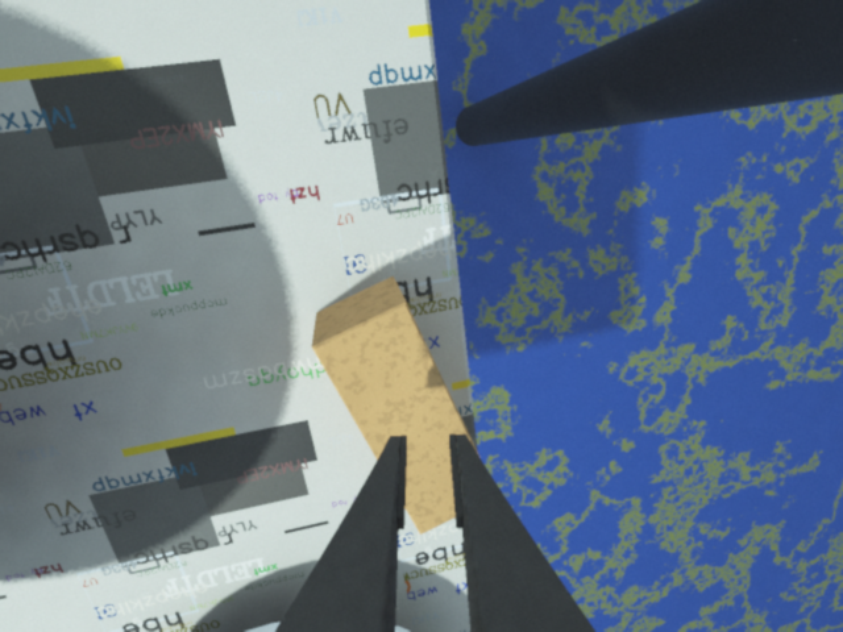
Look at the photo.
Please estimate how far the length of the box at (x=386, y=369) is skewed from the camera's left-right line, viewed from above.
66 degrees

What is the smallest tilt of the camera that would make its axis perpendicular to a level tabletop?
20 degrees

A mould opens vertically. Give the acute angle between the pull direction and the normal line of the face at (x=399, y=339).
0 degrees

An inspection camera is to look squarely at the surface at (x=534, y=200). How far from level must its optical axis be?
90 degrees

